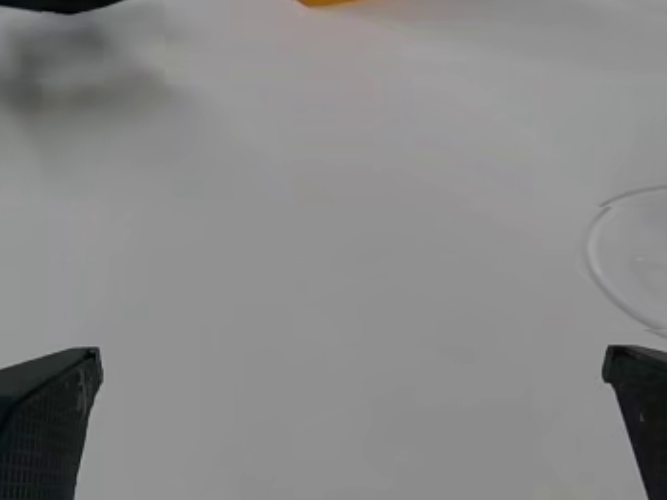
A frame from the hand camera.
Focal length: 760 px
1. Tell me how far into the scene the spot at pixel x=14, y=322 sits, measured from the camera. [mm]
approx. 218 mm
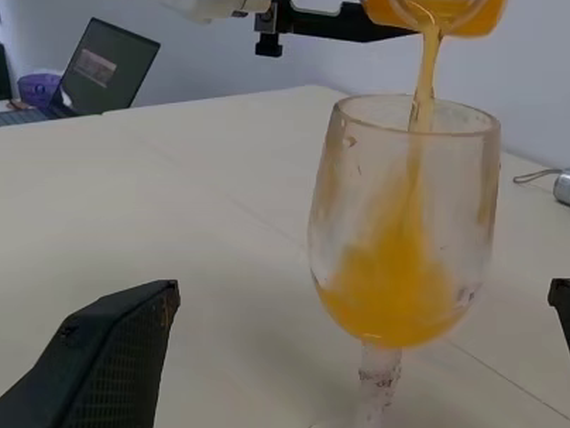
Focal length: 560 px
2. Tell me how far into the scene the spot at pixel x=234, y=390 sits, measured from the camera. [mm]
approx. 306 mm
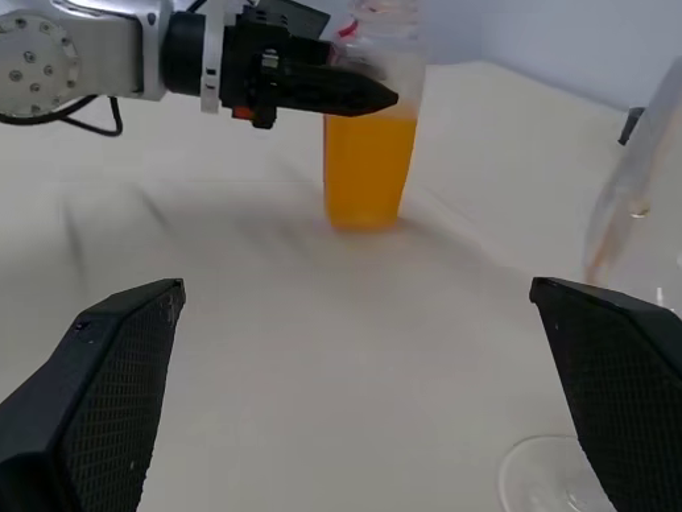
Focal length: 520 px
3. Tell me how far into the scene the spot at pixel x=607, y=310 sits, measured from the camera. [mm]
approx. 82 mm
